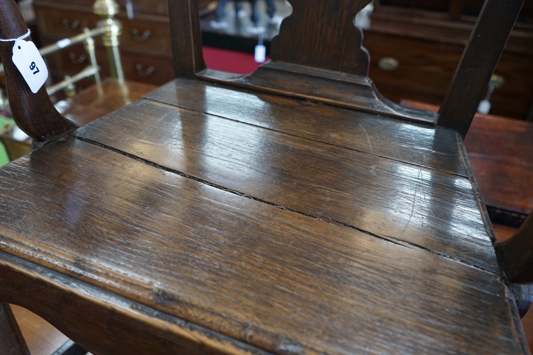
Operator: The white auction tag at (30, 64) length (inches)? Answer in JSON.
Robot: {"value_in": 1.7}
Operator: What's the camera's distance to the white auction tag at (30, 64) (inches)? Answer in JSON.
Robot: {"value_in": 16.1}
